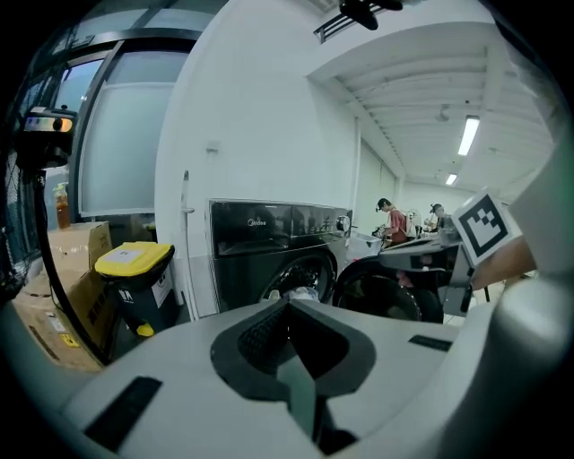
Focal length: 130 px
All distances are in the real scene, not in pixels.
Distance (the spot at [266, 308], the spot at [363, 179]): 306.7 cm
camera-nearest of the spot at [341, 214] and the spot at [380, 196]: the spot at [341, 214]
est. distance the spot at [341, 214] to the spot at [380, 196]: 374.7 cm
